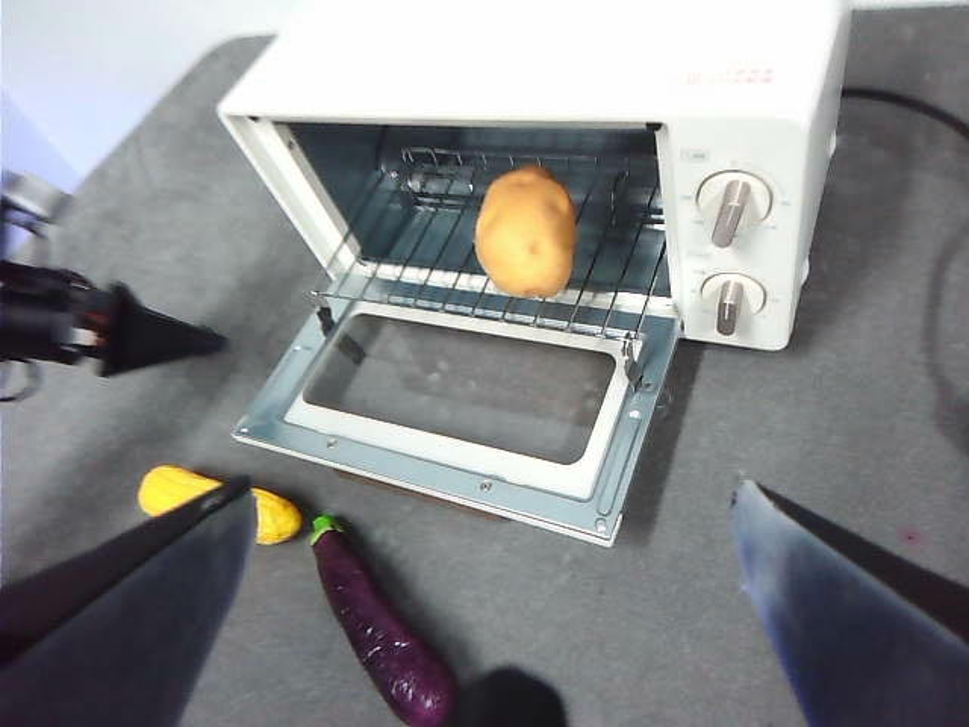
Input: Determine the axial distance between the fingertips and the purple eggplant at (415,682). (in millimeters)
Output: 166 millimeters
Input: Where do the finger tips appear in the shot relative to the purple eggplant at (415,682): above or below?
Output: above
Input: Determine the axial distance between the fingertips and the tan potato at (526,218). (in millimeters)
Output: 295 millimeters
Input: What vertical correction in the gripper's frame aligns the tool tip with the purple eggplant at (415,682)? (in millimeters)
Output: 222 millimeters down
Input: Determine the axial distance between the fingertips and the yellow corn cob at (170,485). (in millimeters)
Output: 314 millimeters
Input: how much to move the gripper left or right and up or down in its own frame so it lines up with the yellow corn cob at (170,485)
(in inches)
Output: 9.2 inches to the left, 7.5 inches down
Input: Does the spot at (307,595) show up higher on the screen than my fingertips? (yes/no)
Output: no
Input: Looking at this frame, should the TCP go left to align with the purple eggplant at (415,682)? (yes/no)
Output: yes
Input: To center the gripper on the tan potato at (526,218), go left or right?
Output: right
